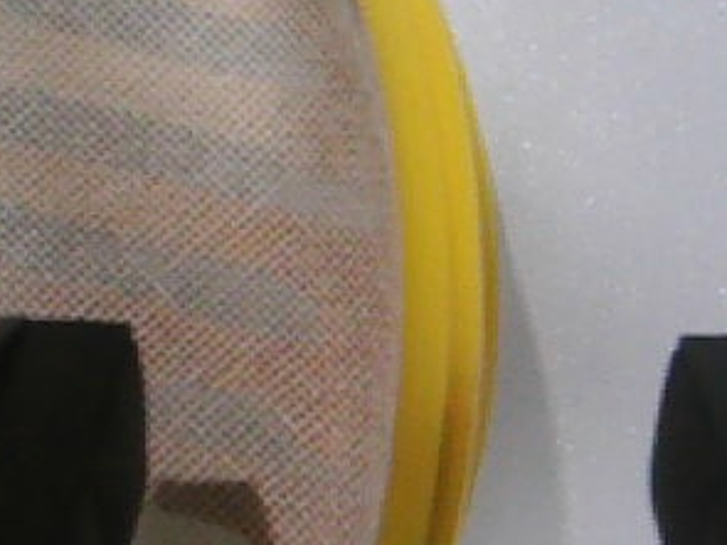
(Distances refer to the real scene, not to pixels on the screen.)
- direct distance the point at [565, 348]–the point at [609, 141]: 3.1 cm.
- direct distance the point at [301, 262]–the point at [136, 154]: 2.7 cm.
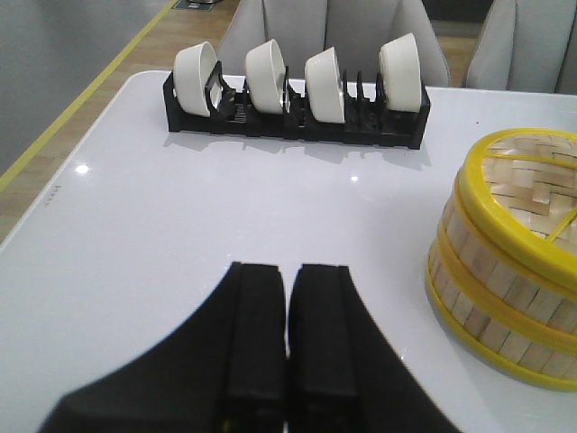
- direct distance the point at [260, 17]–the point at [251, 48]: 7.0 cm.
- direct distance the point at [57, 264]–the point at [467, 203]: 43.3 cm.
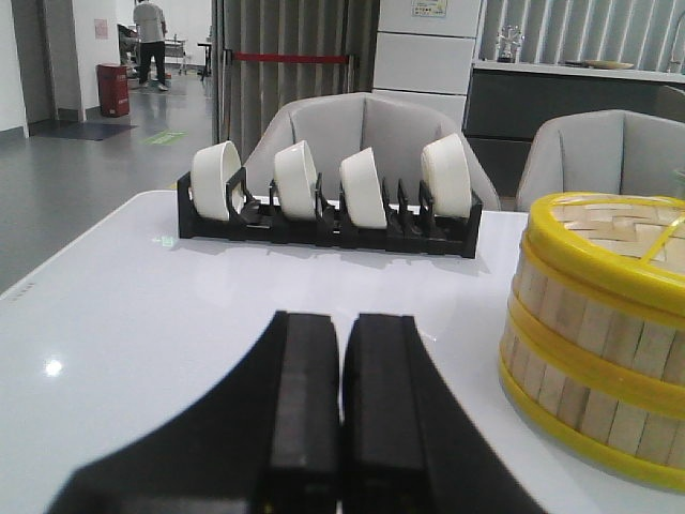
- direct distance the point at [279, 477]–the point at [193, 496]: 1.4 cm.
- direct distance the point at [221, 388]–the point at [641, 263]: 32.2 cm.
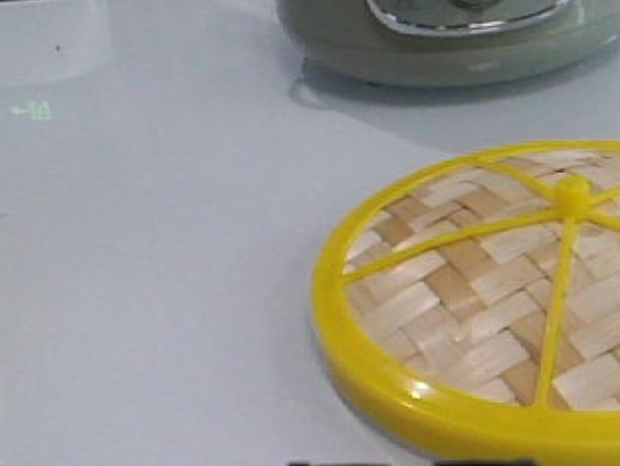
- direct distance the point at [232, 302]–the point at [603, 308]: 17.0 cm.
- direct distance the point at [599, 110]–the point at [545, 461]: 30.1 cm.
